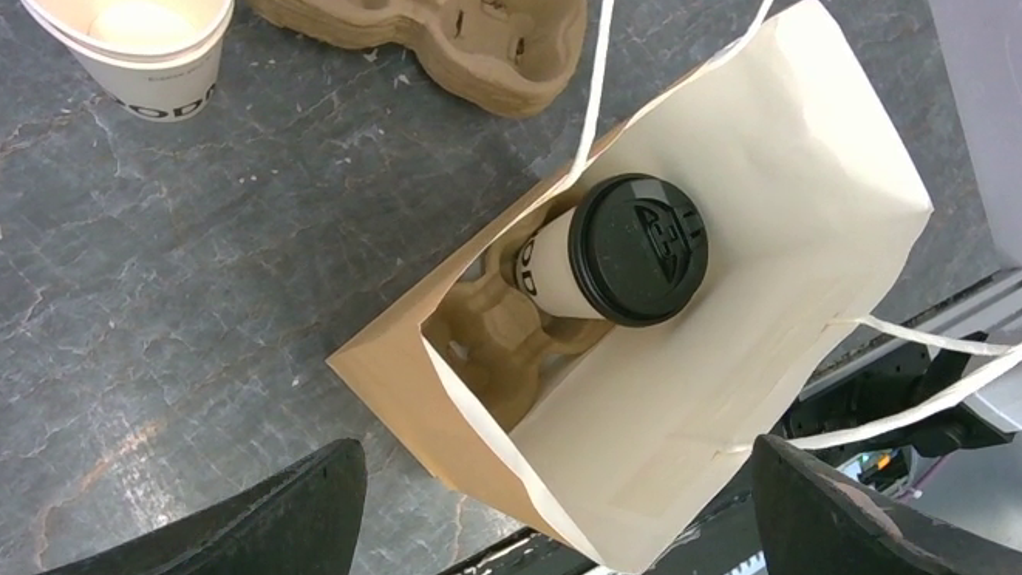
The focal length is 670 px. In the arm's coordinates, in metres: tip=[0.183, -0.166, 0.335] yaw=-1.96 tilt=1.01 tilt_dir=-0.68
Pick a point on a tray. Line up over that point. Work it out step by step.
Tray: at (493, 328)
Going straight down, the gripper lands at: (356, 424)
Offset right in the picture ≈ 0.086 m
Offset up in the picture ≈ 0.065 m
Picture right, in the arm's axes = (cos(yaw), sin(yaw)) = (cos(-1.96), sin(-1.96)) = (-0.379, -0.925)
Picture up, in the arm's axes = (-sin(yaw), cos(yaw)) = (0.925, -0.379)
Move = offset right × picture right + offset up × picture up = 0.086 × (-0.379, -0.925) + 0.065 × (0.925, -0.379) = (0.028, -0.104) m
New position = tip + move = (0.183, -0.166) + (0.028, -0.104) = (0.211, -0.270) m
Length of the move = √(0.028² + (-0.104)²) = 0.108 m
Lined up before the move (within 0.02 m)? 0.108 ≥ 0.02, so no
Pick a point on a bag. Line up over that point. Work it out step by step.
Bag: at (764, 351)
Going straight down, the gripper lands at: (356, 424)
Offset right in the picture ≈ 0.148 m
Offset up in the picture ≈ 0.036 m
Picture right, in the arm's axes = (cos(yaw), sin(yaw)) = (cos(-1.96), sin(-1.96)) = (-0.379, -0.925)
Picture up, in the arm's axes = (-sin(yaw), cos(yaw)) = (0.925, -0.379)
Move = offset right × picture right + offset up × picture up = 0.148 × (-0.379, -0.925) + 0.036 × (0.925, -0.379) = (-0.023, -0.151) m
New position = tip + move = (0.183, -0.166) + (-0.023, -0.151) = (0.160, -0.317) m
Length of the move = √((-0.023)² + (-0.151)²) = 0.153 m
Lined up before the move (within 0.02 m)? 0.153 ≥ 0.02, so no
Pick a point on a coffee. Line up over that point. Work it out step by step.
Coffee: at (626, 251)
Going straight down, the gripper lands at: (356, 424)
Offset right in the picture ≈ 0.128 m
Offset up in the picture ≈ 0.099 m
Picture right, in the arm's axes = (cos(yaw), sin(yaw)) = (cos(-1.96), sin(-1.96)) = (-0.379, -0.925)
Picture up, in the arm's axes = (-sin(yaw), cos(yaw)) = (0.925, -0.379)
Move = offset right × picture right + offset up × picture up = 0.128 × (-0.379, -0.925) + 0.099 × (0.925, -0.379) = (0.043, -0.156) m
New position = tip + move = (0.183, -0.166) + (0.043, -0.156) = (0.226, -0.322) m
Length of the move = √(0.043² + (-0.156)²) = 0.162 m
Lined up before the move (within 0.02 m)? 0.162 ≥ 0.02, so no
